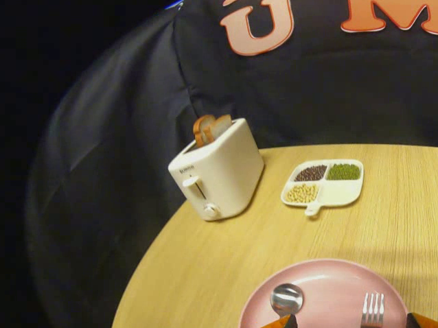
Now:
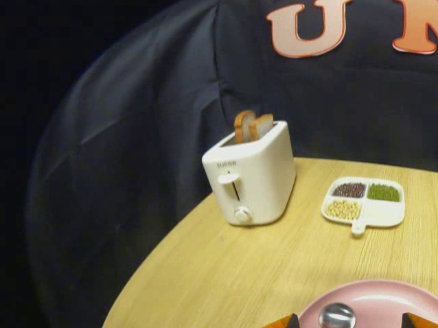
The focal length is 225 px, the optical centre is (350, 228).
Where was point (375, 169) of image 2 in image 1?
[340, 149]
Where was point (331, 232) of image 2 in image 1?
[290, 216]
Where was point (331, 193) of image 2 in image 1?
[293, 178]
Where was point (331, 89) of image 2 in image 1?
[290, 79]
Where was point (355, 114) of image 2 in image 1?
[317, 99]
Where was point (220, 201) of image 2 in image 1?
[190, 201]
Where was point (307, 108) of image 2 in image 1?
[273, 99]
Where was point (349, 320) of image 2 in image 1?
[296, 300]
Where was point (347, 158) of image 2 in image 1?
[314, 142]
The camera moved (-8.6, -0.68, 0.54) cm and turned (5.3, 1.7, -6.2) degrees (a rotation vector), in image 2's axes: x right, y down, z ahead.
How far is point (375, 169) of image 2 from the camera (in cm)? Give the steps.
Match in image 1: (340, 149)
Lens distortion: too large to triangulate
Estimated depth ≈ 59.6 cm
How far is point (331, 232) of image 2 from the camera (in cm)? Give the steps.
Match in image 1: (290, 216)
Lens distortion: small
With the camera's turn undone = (290, 216) rotated by (-5.3, -1.7, 6.2) degrees = (283, 230)
Disparity in x = 283 − 331 = -48 px
Pixels from centre = 283 − 350 = -67 px
Depth = (focal length × move right − pixels from centre × move ahead) / disparity = (225 × (-8.6) − (-67) × 0.54) / (-48) = (-1935 − (-36.18)) / (-48) = -1898.82 / (-48) = 39.6 cm
